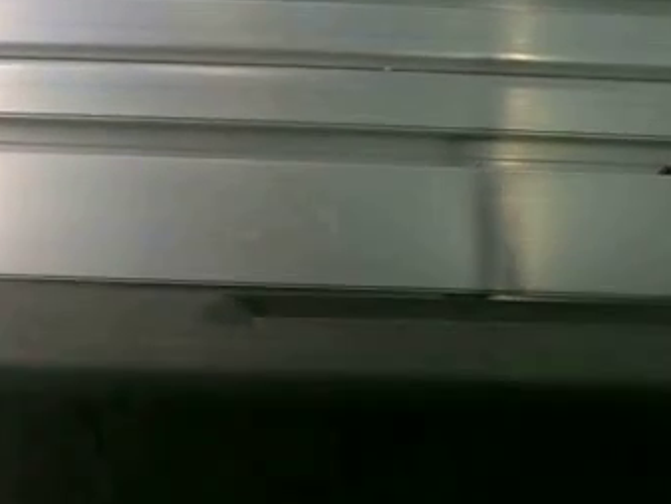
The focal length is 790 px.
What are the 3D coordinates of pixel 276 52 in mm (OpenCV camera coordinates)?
(-15, -50, 199)

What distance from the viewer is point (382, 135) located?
0.214m

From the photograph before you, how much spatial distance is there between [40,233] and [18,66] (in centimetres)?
4.4

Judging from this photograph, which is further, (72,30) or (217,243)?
(217,243)

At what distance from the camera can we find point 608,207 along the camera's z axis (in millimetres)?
226

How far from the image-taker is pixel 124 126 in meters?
0.201

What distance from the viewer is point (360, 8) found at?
0.200 metres

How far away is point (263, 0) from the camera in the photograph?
0.647 ft

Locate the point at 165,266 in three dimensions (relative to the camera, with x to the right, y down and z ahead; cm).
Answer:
(-4.6, 0.4, 21.1)

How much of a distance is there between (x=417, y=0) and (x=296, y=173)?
5.4 cm

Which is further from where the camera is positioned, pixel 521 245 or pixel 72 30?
pixel 521 245

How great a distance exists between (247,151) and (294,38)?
0.033 metres

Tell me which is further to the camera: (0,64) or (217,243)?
(217,243)

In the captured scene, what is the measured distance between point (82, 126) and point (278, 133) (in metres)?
0.052

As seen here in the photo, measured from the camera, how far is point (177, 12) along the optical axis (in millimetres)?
194

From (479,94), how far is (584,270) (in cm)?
5.8

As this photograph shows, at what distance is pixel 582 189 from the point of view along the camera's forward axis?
22.4 centimetres

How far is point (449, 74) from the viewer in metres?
0.206

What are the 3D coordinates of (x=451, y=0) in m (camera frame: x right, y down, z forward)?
(0.029, -0.063, 0.205)

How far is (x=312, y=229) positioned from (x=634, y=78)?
0.091m

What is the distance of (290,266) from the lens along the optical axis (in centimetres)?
21.6
